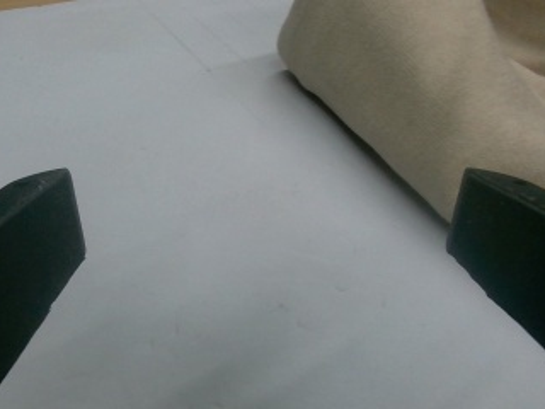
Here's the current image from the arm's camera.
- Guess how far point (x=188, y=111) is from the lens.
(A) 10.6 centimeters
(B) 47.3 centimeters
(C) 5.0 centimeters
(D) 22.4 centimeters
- (D)
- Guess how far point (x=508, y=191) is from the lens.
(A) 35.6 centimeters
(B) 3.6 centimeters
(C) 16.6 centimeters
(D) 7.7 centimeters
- (D)
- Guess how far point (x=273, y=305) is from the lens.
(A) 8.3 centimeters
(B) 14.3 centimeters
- (B)
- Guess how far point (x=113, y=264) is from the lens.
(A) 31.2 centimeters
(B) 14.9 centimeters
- (B)
